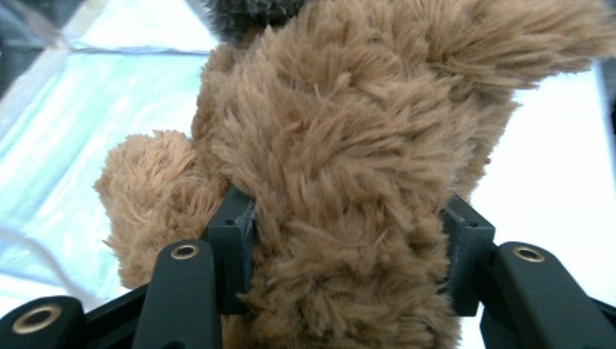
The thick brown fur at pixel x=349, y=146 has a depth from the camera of 77 millimetres.
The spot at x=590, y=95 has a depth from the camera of 220 millimetres.
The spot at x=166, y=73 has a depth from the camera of 309 millimetres.
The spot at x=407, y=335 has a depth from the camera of 73 millimetres.
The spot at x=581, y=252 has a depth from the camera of 179 millimetres.
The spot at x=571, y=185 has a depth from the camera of 196 millimetres.
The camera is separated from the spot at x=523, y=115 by 223 millimetres.
